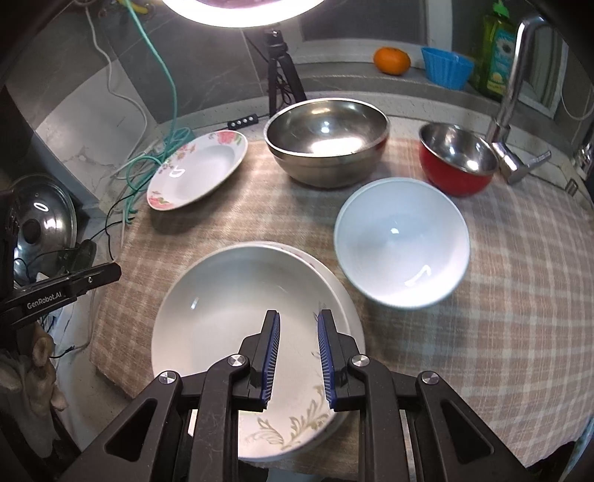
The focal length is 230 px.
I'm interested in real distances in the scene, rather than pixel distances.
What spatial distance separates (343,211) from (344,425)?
7.33 inches

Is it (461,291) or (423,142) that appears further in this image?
(423,142)

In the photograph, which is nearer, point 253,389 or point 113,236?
point 253,389

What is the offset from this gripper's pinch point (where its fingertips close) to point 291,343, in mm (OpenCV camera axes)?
(-7, 36, 56)

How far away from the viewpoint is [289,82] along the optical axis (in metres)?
0.30

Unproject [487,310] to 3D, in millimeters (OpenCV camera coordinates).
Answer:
(192, 54, 170)

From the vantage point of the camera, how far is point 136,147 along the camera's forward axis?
1.504ft

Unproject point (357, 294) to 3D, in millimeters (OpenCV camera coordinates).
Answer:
(55, 34, 208)

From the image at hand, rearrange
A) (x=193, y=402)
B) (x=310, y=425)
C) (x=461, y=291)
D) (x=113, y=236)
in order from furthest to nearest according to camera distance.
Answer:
(x=113, y=236) → (x=461, y=291) → (x=310, y=425) → (x=193, y=402)

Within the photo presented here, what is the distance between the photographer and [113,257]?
350 millimetres

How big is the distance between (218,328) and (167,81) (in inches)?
23.27

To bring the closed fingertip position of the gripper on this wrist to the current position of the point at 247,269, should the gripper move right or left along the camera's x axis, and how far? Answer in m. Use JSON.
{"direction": "left", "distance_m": 0.048}

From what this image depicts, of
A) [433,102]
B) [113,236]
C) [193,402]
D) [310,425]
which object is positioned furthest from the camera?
[113,236]

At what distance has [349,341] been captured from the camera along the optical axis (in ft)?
0.31

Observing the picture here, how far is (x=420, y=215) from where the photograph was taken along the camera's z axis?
18.2cm

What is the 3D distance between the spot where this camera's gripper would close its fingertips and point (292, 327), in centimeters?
6.7

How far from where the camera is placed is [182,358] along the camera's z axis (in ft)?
0.61

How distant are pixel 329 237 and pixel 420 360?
0.502ft

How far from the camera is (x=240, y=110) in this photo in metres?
0.44

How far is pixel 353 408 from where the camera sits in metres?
0.07

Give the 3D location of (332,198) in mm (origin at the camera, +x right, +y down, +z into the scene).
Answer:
(40, -70, 261)

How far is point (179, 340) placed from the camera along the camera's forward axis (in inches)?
7.56

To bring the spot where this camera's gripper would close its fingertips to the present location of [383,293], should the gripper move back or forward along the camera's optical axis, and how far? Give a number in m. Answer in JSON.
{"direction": "forward", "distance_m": 0.033}

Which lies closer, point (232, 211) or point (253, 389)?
point (253, 389)

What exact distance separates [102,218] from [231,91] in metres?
0.45

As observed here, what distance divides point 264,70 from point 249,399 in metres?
0.55

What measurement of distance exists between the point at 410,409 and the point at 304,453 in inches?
6.12
